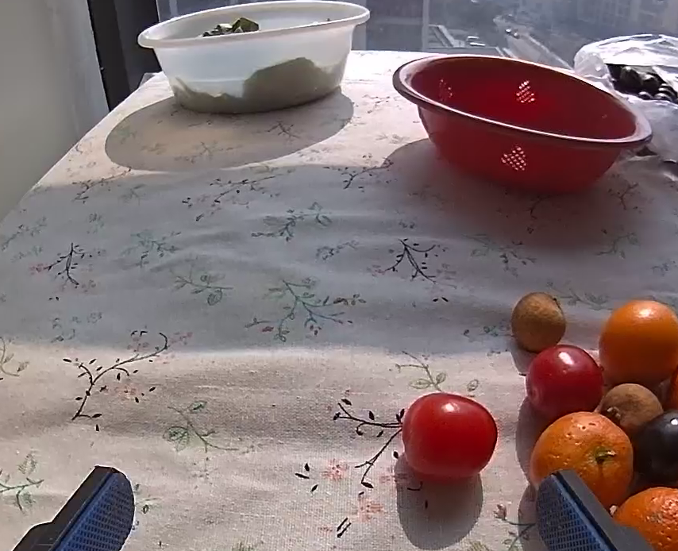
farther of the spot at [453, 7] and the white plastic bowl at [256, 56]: spot at [453, 7]
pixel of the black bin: not visible
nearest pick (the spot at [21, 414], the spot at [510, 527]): spot at [510, 527]
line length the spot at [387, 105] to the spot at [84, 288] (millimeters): 323
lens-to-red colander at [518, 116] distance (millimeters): 403
